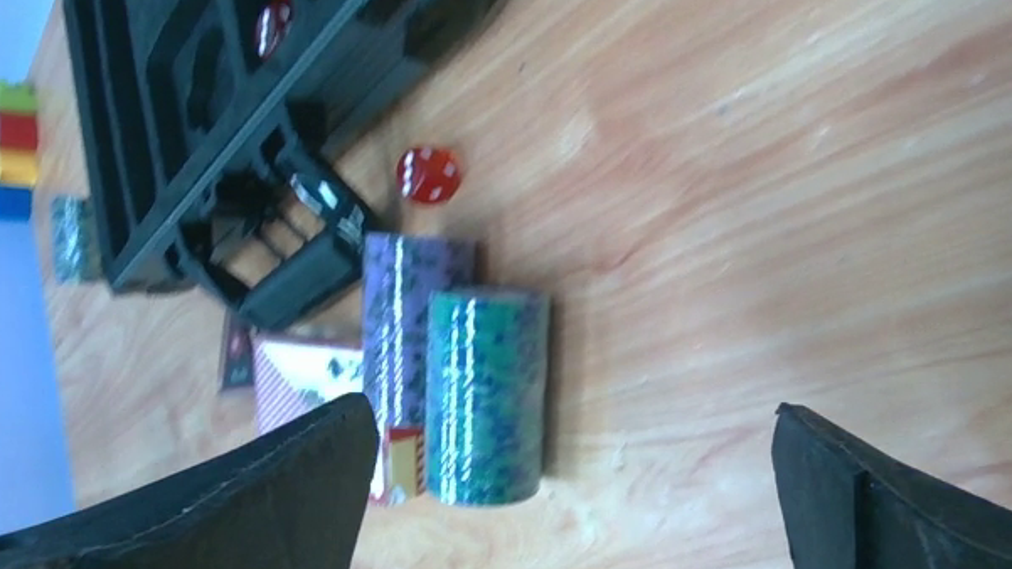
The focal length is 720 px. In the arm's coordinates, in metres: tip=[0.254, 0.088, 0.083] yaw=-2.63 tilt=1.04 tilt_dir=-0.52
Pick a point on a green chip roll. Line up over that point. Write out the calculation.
Green chip roll: at (485, 377)
Where the gripper would land: (748, 378)
Error right in the image ≈ -0.078 m
Error up in the image ≈ -0.003 m
Image right, in the arm's axes = (cos(yaw), sin(yaw)) = (cos(-2.63), sin(-2.63)) = (-0.872, -0.490)
Image up, in the arm's axes = (-sin(yaw), cos(yaw)) = (0.490, -0.872)
Move = error right × image right + error up × image up = -0.078 × (-0.872, -0.490) + (-0.003) × (0.490, -0.872) = (0.067, 0.041) m
New position = tip + move = (0.254, 0.088) + (0.067, 0.041) = (0.321, 0.129) m
Distance to move = √(0.067² + 0.041²) = 0.079 m
Lined up before moving (within 0.02 m)? 0.079 ≥ 0.02, so no
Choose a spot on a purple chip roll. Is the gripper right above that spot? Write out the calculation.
Purple chip roll: at (416, 265)
Where the gripper would land: (748, 378)
Error right in the image ≈ -0.116 m
Error up in the image ≈ 0.034 m
Image right, in the arm's axes = (cos(yaw), sin(yaw)) = (cos(-2.63), sin(-2.63)) = (-0.872, -0.490)
Image up, in the arm's axes = (-sin(yaw), cos(yaw)) = (0.490, -0.872)
Move = error right × image right + error up × image up = -0.116 × (-0.872, -0.490) + 0.034 × (0.490, -0.872) = (0.118, 0.027) m
New position = tip + move = (0.254, 0.088) + (0.118, 0.027) = (0.372, 0.115) m
Distance to move = √(0.118² + 0.027²) = 0.121 m
Lined up (within 0.02 m)? 0.121 ≥ 0.02, so no
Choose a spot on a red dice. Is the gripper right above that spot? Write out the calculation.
Red dice: at (431, 175)
Where the gripper would land: (748, 378)
Error right in the image ≈ -0.128 m
Error up in the image ≈ 0.068 m
Image right, in the arm's axes = (cos(yaw), sin(yaw)) = (cos(-2.63), sin(-2.63)) = (-0.872, -0.490)
Image up, in the arm's axes = (-sin(yaw), cos(yaw)) = (0.490, -0.872)
Move = error right × image right + error up × image up = -0.128 × (-0.872, -0.490) + 0.068 × (0.490, -0.872) = (0.145, 0.003) m
New position = tip + move = (0.254, 0.088) + (0.145, 0.003) = (0.399, 0.091) m
Distance to move = √(0.145² + 0.003²) = 0.145 m
Lined up (within 0.02 m)? 0.145 ≥ 0.02, so no
